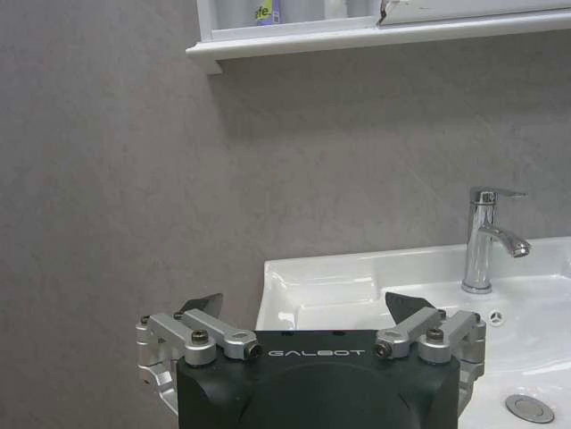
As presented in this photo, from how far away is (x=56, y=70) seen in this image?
64.8 centimetres

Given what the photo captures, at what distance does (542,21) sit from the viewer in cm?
51.7

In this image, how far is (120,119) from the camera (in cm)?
66.2

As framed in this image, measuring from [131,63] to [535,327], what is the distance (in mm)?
849

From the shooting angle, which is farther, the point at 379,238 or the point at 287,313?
the point at 379,238

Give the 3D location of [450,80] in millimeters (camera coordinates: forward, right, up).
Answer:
(641, 300, 254)

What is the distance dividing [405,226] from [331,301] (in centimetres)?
21.1

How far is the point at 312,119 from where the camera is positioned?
0.66 metres

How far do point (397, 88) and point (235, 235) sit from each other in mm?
411

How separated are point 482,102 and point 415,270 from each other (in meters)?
0.34

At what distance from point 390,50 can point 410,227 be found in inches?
13.05

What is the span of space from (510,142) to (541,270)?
0.834ft

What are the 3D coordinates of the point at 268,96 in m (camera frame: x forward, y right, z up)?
(0.648, -0.032, 0.228)

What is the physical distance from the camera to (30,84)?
653mm

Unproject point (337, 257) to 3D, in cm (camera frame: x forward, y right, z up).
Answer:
(68.9, 10.0, -7.4)

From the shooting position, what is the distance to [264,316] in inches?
21.00

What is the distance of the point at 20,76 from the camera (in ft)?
2.14

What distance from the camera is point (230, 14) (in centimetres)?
62.7

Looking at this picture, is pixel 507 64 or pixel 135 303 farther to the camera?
pixel 135 303

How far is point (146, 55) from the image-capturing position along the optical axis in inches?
25.19

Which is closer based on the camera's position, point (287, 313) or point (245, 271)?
point (287, 313)
